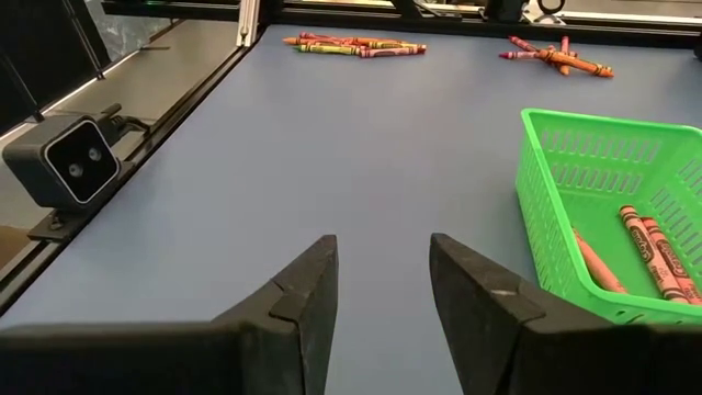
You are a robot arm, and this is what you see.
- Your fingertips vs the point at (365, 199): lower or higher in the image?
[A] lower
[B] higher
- [A] lower
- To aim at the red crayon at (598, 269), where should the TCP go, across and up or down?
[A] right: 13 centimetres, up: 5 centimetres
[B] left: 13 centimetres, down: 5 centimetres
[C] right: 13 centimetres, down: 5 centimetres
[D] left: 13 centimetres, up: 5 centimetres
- [C] right: 13 centimetres, down: 5 centimetres
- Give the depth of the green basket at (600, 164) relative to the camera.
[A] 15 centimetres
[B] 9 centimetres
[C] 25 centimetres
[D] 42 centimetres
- [C] 25 centimetres
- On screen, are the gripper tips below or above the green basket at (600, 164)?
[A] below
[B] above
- [A] below
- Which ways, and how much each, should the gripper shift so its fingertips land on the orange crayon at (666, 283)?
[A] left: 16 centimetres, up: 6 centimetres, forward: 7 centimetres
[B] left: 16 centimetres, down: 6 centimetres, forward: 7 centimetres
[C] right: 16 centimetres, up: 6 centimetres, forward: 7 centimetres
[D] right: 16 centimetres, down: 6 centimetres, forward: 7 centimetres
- [D] right: 16 centimetres, down: 6 centimetres, forward: 7 centimetres
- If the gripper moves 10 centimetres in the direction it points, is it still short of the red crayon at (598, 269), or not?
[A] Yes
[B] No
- [B] No
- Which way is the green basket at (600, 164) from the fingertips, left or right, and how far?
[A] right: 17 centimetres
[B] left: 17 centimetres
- [A] right: 17 centimetres
